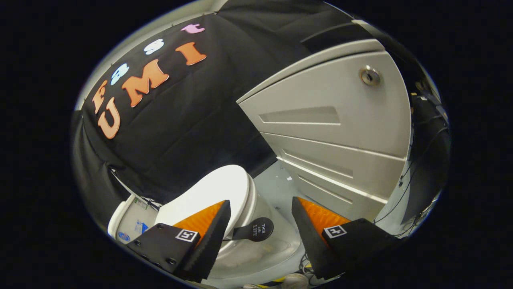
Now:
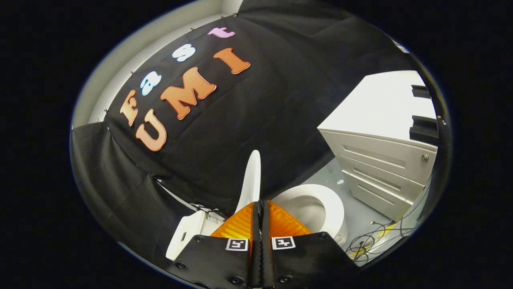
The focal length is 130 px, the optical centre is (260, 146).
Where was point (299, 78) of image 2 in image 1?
[251, 70]
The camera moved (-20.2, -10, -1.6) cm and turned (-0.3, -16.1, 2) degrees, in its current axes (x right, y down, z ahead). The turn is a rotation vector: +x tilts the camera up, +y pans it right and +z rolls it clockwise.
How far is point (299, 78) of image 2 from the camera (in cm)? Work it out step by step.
In image 1: (251, 70)
Lens distortion: too large to triangulate
Depth ≈ 100.6 cm
